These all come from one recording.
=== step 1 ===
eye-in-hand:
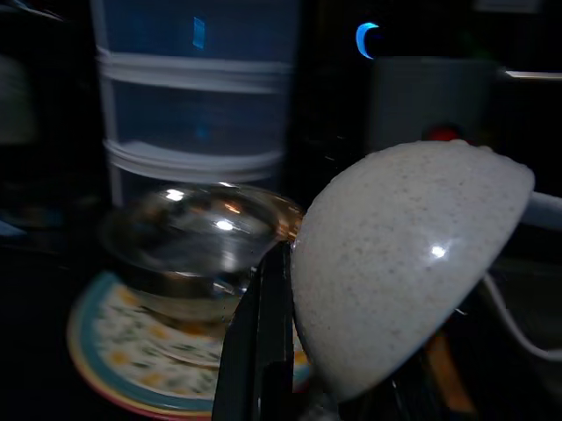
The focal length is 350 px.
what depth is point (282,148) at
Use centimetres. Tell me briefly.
47.4 cm.
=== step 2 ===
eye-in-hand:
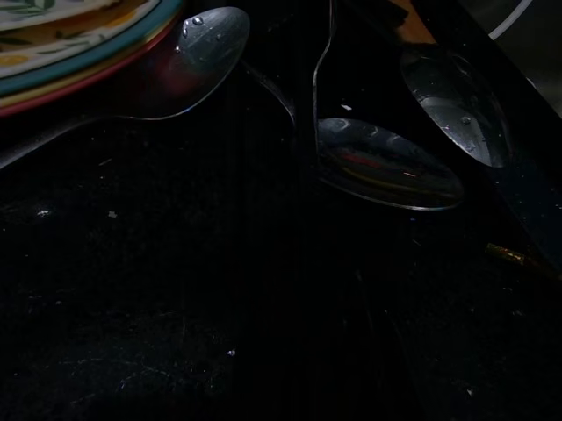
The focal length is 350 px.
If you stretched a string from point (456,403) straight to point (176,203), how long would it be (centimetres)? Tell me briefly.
Close to 11.7 cm.
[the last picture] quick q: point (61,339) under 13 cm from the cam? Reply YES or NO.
YES
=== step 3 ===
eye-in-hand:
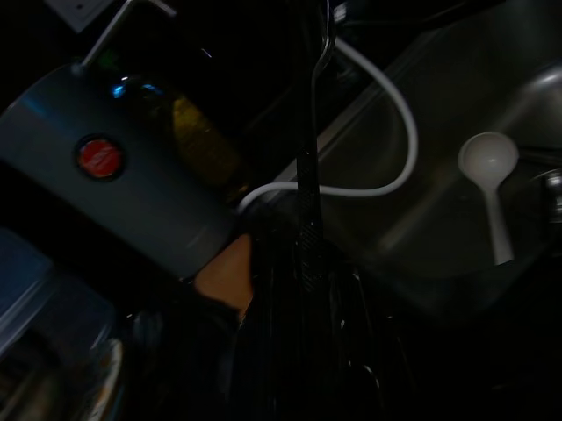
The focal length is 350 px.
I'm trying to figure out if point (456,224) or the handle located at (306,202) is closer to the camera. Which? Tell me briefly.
The nearer one is the handle located at (306,202).
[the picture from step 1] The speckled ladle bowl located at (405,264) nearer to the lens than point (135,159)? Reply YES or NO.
YES
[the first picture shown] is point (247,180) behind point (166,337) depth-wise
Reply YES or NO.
YES
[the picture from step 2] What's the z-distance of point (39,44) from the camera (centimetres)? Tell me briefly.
11.5 cm or so.
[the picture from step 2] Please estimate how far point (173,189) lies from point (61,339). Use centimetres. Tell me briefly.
They're about 5.7 cm apart.
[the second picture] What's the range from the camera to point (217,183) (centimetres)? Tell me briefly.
Looks like 12.4 cm.
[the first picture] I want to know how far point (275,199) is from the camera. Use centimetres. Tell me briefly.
About 35.3 cm from the camera.
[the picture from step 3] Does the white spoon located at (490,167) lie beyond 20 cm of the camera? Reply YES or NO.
YES
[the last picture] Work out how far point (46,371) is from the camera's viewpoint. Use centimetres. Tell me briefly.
Around 28.9 cm.
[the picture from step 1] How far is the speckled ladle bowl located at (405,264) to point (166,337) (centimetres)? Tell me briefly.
Around 25.6 cm, point to point.
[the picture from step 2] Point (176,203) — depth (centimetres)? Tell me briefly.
Roughly 12.0 cm.
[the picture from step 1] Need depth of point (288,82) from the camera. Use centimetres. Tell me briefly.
It's roughly 43.3 cm from the lens.
